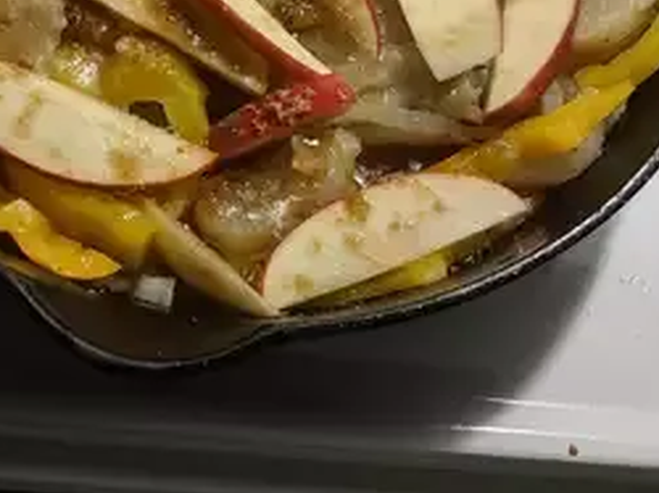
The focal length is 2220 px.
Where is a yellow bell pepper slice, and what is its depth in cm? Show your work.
Pixel: (539, 135)
Edge pixels: (433, 170), (631, 93)
Span in pixels = √((631 − 433)² + (170 − 93)²) = 212 px
Physical span ≈ 5.8 cm
Depth = focal length × physical span ÷ span in pixels = 2220 × 5.8 ÷ 212 = 60.7 cm
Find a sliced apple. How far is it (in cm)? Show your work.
Pixel: (386, 233)
Edge pixels: (262, 280), (510, 191)
Span in pixels = √((510 − 262)² + (280 − 191)²) = 263 px
Physical span ≈ 7.0 cm
Depth = focal length × physical span ÷ span in pixels = 2220 × 7.0 ÷ 263 = 59.1 cm
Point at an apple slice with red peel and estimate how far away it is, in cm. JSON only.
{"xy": [67, 127], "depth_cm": 59.1}
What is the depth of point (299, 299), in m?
0.580
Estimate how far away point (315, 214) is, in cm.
59.4
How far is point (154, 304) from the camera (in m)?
0.586
